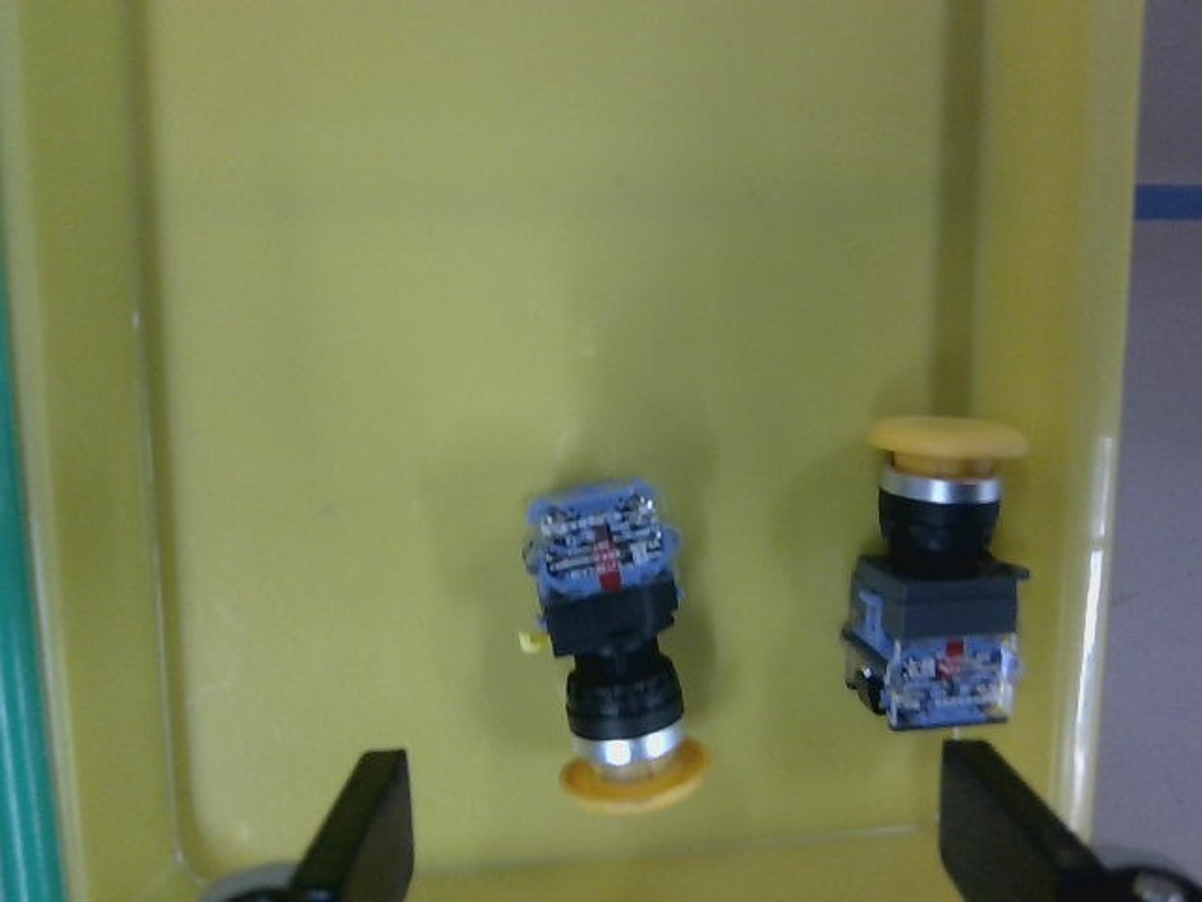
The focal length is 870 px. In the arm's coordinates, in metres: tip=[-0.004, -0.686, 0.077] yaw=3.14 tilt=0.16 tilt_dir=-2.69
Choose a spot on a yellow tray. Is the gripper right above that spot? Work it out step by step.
Yellow tray: pixel (372, 273)
Spot straight below the gripper: (624, 684)
Gap right in the image ~ -0.057 m
Gap up in the image ~ 0.101 m
Image right, in the arm's axes = (cos(yaw), sin(yaw)) = (cos(3.14), sin(3.14)) = (-1.000, 0.002)
Image up, in the arm's axes = (-sin(yaw), cos(yaw)) = (-0.002, -1.000)
Move = gap right * image right + gap up * image up = -0.057 * (-1.000, 0.002) + 0.101 * (-0.002, -1.000) = (0.057, -0.101) m
Goal = tip + move = (-0.004, -0.686) + (0.057, -0.101) = (0.053, -0.787) m
Distance to move = sqrt(0.057**2 + (-0.101)**2) = 0.116 m
Lined up (within 0.02 m)? 0.116 >= 0.02, so no
